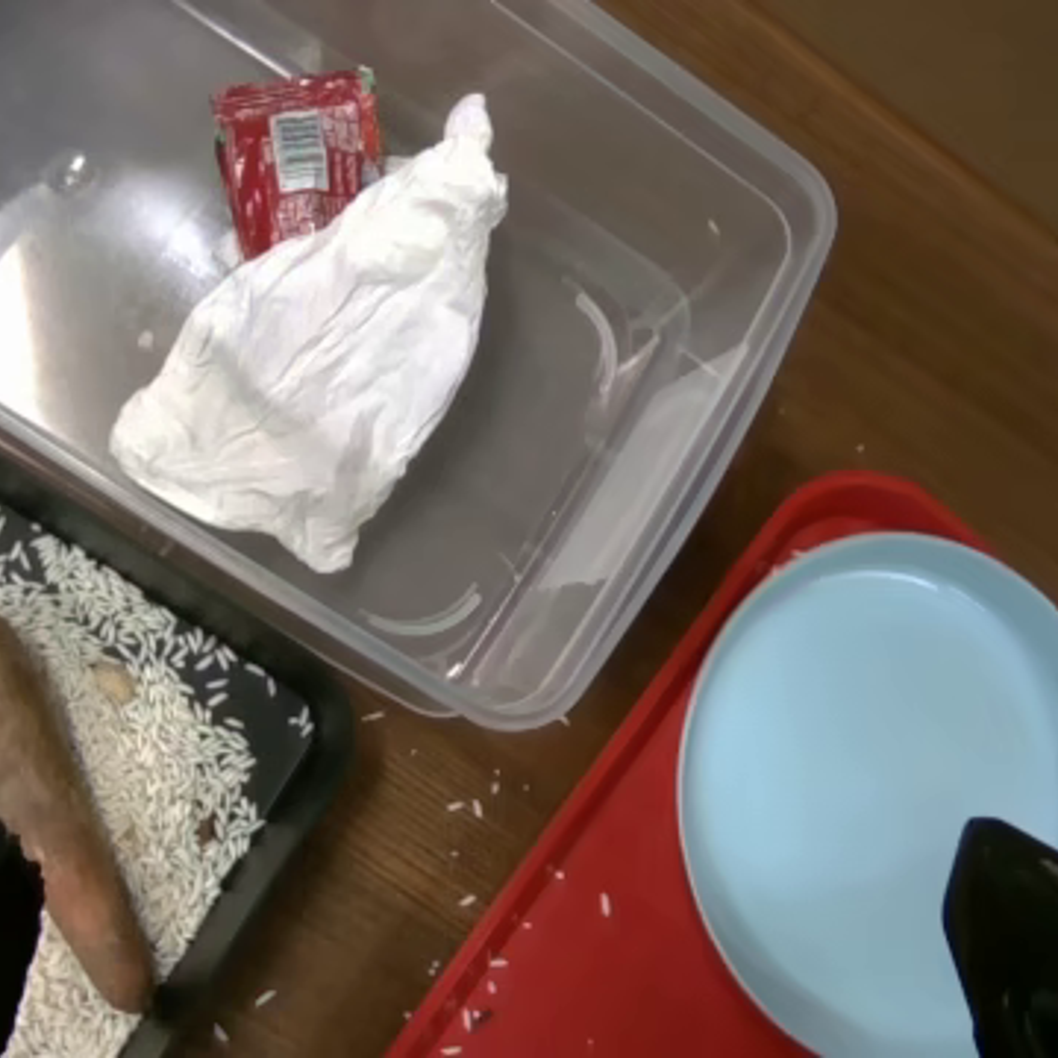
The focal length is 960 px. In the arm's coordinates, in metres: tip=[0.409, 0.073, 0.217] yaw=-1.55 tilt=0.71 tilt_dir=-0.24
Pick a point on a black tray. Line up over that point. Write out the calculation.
Black tray: at (298, 733)
Where the gripper would land: (339, 785)
Error right in the picture ~ -0.014 m
Error up in the picture ~ 0.016 m
Picture right, in the arm's axes = (cos(yaw), sin(yaw)) = (cos(-1.55), sin(-1.55)) = (0.021, -1.000)
Picture up, in the arm's axes = (-sin(yaw), cos(yaw)) = (1.000, 0.021)
Move = error right * picture right + error up * picture up = -0.014 * (0.021, -1.000) + 0.016 * (1.000, 0.021) = (0.016, 0.014) m
Target = tip + move = (0.409, 0.073) + (0.016, 0.014) = (0.425, 0.087) m
Distance to move = sqrt(0.016**2 + 0.014**2) = 0.021 m
Lined up before the move (within 0.02 m)? 0.021 >= 0.02, so no
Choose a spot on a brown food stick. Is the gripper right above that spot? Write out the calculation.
Brown food stick: at (22, 780)
Where the gripper would land: (339, 785)
Error right in the picture ~ -0.090 m
Error up in the picture ~ 0.002 m
Picture right, in the arm's axes = (cos(yaw), sin(yaw)) = (cos(-1.55), sin(-1.55)) = (0.021, -1.000)
Picture up, in the arm's axes = (-sin(yaw), cos(yaw)) = (1.000, 0.021)
Move = error right * picture right + error up * picture up = -0.090 * (0.021, -1.000) + 0.002 * (1.000, 0.021) = (0.000, 0.090) m
Target = tip + move = (0.409, 0.073) + (0.000, 0.090) = (0.409, 0.163) m
Distance to move = sqrt(0.000**2 + 0.090**2) = 0.090 m
Lined up (within 0.02 m)? 0.090 >= 0.02, so no
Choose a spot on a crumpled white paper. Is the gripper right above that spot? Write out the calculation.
Crumpled white paper: at (333, 336)
Where the gripper would land: (339, 785)
Error right in the picture ~ -0.010 m
Error up in the picture ~ 0.137 m
Picture right, in the arm's axes = (cos(yaw), sin(yaw)) = (cos(-1.55), sin(-1.55)) = (0.021, -1.000)
Picture up, in the arm's axes = (-sin(yaw), cos(yaw)) = (1.000, 0.021)
Move = error right * picture right + error up * picture up = -0.010 * (0.021, -1.000) + 0.137 * (1.000, 0.021) = (0.137, 0.013) m
Target = tip + move = (0.409, 0.073) + (0.137, 0.013) = (0.546, 0.086) m
Distance to move = sqrt(0.137**2 + 0.013**2) = 0.138 m
Lined up (within 0.02 m)? 0.138 >= 0.02, so no
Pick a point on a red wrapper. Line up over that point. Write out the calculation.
Red wrapper: at (295, 154)
Where the gripper would land: (339, 785)
Error right in the picture ~ -0.026 m
Error up in the picture ~ 0.204 m
Picture right, in the arm's axes = (cos(yaw), sin(yaw)) = (cos(-1.55), sin(-1.55)) = (0.021, -1.000)
Picture up, in the arm's axes = (-sin(yaw), cos(yaw)) = (1.000, 0.021)
Move = error right * picture right + error up * picture up = -0.026 * (0.021, -1.000) + 0.204 * (1.000, 0.021) = (0.203, 0.030) m
Target = tip + move = (0.409, 0.073) + (0.203, 0.030) = (0.612, 0.103) m
Distance to move = sqrt(0.203**2 + 0.030**2) = 0.205 m
Lined up before the move (within 0.02 m)? 0.205 >= 0.02, so no
